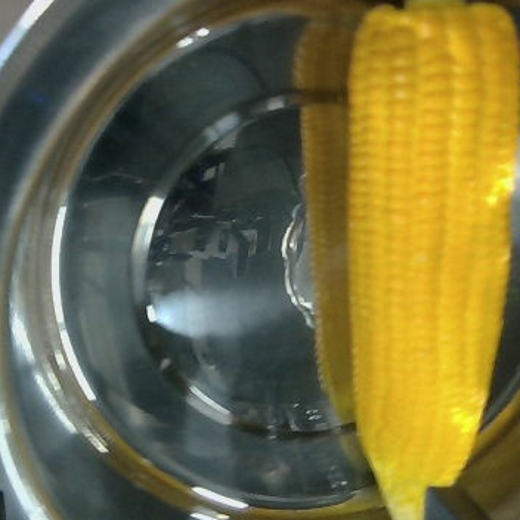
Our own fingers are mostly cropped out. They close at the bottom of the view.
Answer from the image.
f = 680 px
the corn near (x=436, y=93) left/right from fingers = 0.064 m to the right
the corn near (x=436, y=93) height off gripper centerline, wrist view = 0.099 m up
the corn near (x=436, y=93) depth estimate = 0.186 m
